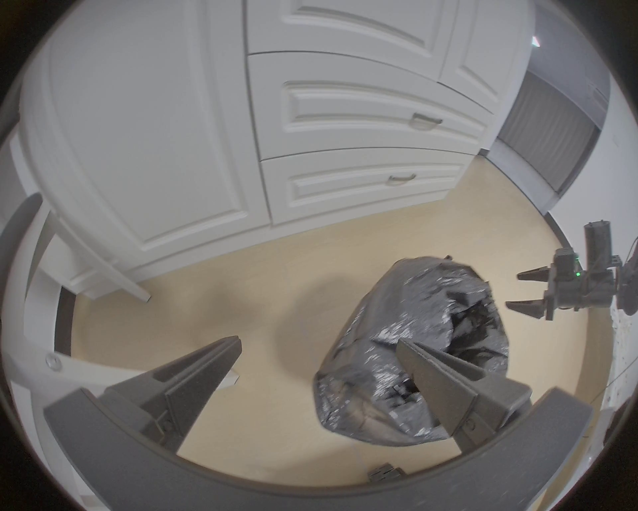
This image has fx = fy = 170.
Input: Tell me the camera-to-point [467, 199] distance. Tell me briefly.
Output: I'd estimate 75.5 cm.
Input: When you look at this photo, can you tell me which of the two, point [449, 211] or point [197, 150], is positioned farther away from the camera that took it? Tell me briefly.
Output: Point [449, 211] lies farther out.
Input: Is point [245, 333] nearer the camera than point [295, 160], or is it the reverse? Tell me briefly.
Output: Going with point [295, 160].
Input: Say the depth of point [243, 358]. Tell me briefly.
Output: Close to 34.5 cm.
